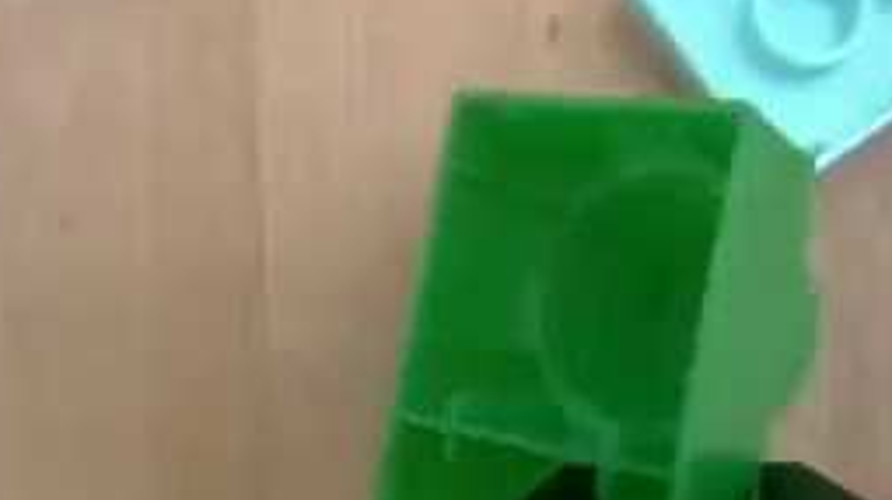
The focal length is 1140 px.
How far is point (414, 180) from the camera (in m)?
0.14
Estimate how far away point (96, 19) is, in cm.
13.9
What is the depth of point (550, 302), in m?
0.10
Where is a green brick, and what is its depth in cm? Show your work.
Position in the image: (613, 302)
Opposite edges: (392, 427), (749, 496)
Size in the image = sqrt((749 - 392)^2 + (496 - 427)^2) = 364 px
Physical size ≈ 3.3 cm
Depth = focal length * physical size / size in the image = 1140 * 3.3 / 364 = 10.3 cm
